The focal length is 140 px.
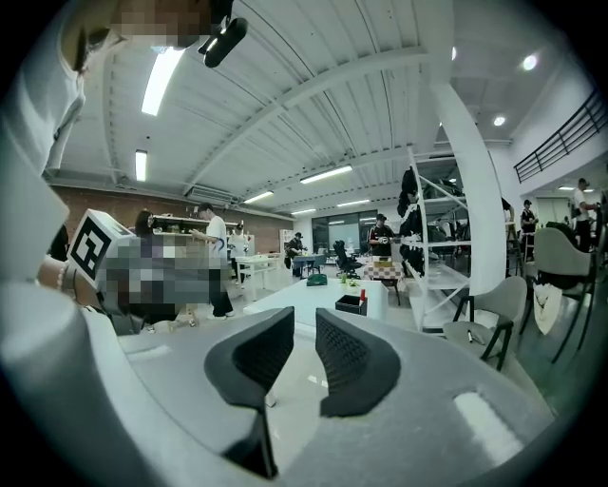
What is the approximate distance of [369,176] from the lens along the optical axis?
3.556 metres

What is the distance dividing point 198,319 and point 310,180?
328.1 cm

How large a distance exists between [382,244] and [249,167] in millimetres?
3340

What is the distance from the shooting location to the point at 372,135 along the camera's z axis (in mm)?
2027

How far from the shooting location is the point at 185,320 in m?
1.501

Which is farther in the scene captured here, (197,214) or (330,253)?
(330,253)

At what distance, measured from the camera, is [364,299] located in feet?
1.460

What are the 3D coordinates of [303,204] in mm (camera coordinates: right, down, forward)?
(-17, -1248, 5115)

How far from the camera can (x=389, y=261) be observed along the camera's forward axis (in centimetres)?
210.3

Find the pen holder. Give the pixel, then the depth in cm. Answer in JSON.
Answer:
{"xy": [351, 305], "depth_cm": 40.5}

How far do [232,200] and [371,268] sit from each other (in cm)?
445.3

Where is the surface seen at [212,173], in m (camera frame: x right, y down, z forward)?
(-2.231, -1.578, 2.980)

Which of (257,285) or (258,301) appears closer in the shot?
(258,301)

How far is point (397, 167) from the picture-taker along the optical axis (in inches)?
117.28

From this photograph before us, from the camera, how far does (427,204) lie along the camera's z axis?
3.776 ft

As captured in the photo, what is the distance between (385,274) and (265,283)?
2.835m

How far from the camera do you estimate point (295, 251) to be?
13.606 feet

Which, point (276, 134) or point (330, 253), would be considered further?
point (330, 253)
